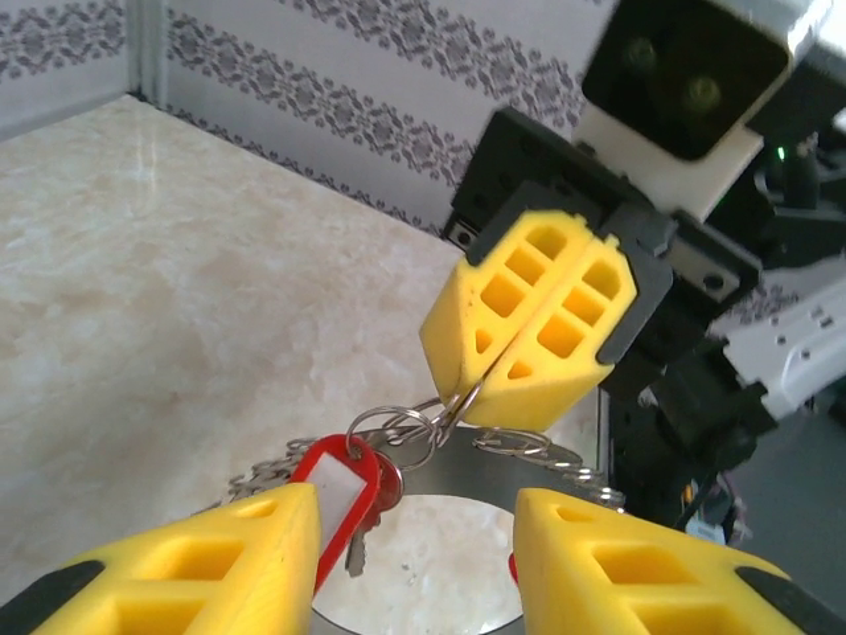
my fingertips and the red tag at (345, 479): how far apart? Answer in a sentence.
Distance from the claw tips to the red tag at (345, 479) is estimated at 41 millimeters.
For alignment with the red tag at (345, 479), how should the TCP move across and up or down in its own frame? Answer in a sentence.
The sideways and vertical offset from the gripper's axis to the red tag at (345, 479) is 18 millimeters to the left and 21 millimeters down.
